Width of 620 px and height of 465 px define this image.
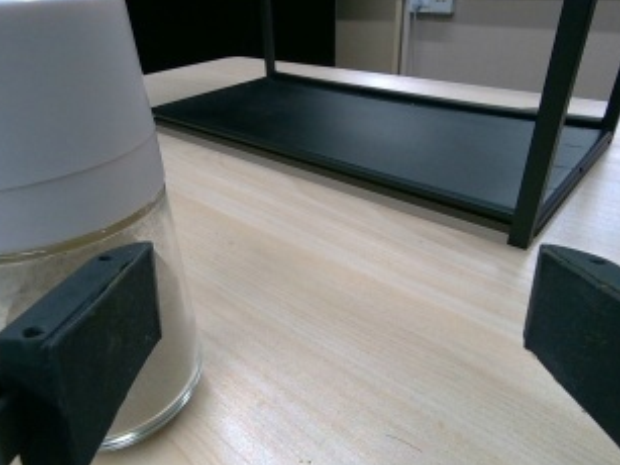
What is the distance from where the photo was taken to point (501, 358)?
5.62 inches

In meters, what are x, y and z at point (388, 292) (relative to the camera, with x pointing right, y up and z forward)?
(0.031, -0.023, 0.174)

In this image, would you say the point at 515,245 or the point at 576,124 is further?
the point at 576,124

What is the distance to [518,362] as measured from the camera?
5.55 inches

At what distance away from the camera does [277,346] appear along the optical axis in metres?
0.15

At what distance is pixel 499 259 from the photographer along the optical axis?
0.19 metres

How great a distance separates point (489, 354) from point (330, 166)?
0.16 metres

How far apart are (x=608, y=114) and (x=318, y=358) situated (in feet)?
0.90

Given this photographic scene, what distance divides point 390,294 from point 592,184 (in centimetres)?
16.0

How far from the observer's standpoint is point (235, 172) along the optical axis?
0.28 m

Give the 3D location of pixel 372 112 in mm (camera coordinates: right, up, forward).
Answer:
(53, 101, 372)

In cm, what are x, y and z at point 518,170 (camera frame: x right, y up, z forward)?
(12.2, 3.6, 26.1)

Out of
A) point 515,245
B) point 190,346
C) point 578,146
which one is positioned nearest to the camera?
point 190,346

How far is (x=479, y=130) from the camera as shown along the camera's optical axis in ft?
1.06

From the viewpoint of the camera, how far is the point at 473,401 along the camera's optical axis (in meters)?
0.13

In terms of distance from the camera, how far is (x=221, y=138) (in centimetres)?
33.3

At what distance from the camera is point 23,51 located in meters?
0.07

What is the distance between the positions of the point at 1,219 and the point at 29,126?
0.02 metres

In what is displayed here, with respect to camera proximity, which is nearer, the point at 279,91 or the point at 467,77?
the point at 279,91

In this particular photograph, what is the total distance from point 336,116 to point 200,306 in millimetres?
239

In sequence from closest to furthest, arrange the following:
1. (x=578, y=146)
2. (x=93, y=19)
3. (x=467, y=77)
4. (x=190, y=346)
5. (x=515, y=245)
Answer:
(x=93, y=19)
(x=190, y=346)
(x=515, y=245)
(x=578, y=146)
(x=467, y=77)

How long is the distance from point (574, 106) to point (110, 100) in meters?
0.44

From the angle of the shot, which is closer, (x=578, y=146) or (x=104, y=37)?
(x=104, y=37)
